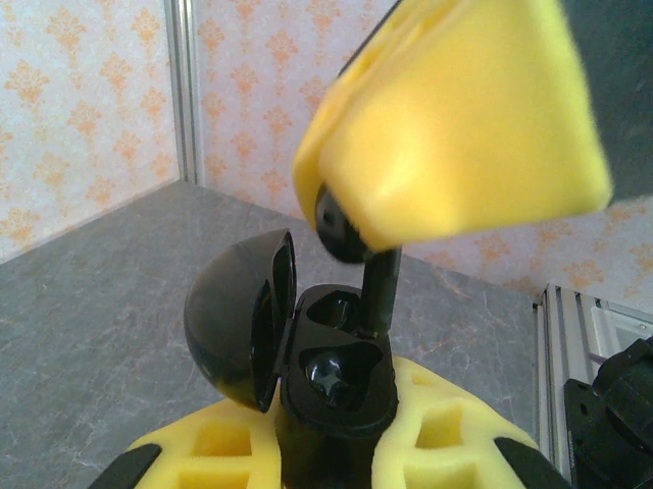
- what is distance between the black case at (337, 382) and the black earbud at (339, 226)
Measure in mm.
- 34 mm
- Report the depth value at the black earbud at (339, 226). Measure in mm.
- 60 mm
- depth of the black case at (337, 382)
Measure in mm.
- 77 mm
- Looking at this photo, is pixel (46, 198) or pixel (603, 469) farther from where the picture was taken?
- Pixel (46, 198)
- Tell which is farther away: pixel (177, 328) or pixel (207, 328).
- Pixel (177, 328)
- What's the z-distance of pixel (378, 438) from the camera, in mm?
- 61 mm
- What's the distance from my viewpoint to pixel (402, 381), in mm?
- 76 mm
